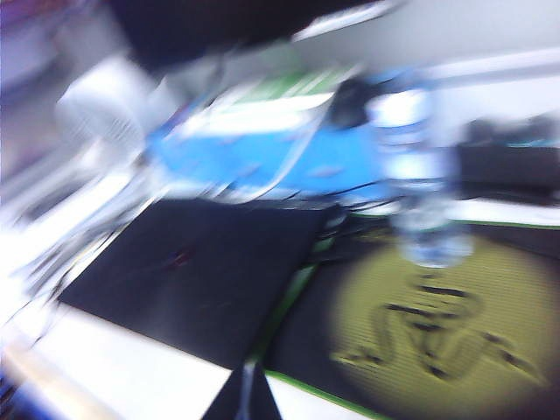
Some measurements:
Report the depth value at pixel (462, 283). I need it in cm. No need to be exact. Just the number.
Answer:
39
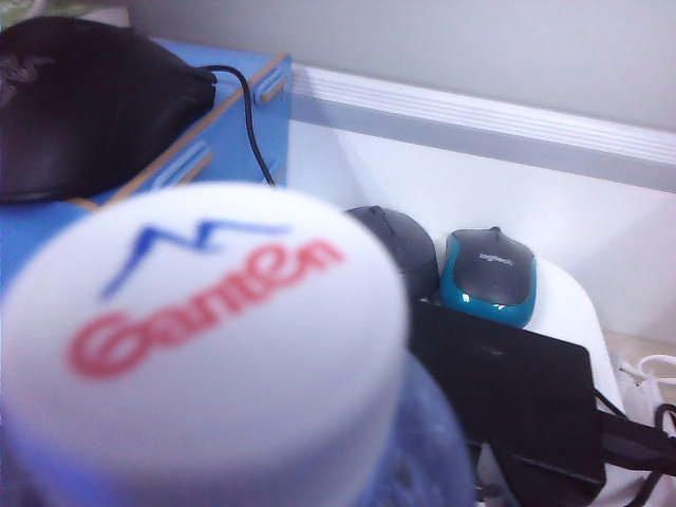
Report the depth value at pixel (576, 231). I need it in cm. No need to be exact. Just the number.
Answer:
34
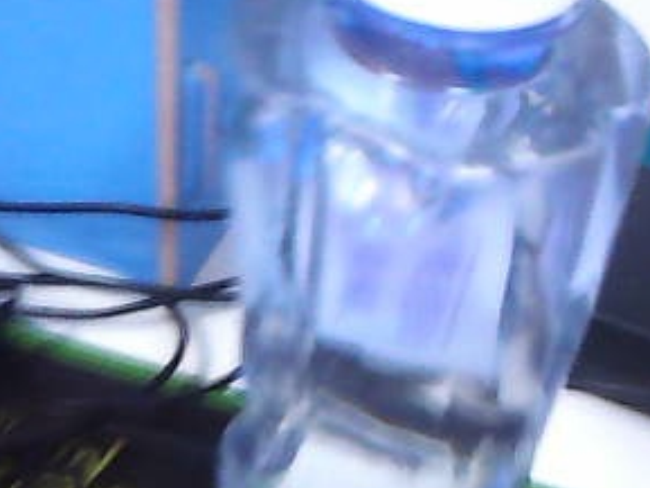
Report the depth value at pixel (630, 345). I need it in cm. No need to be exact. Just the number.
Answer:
28
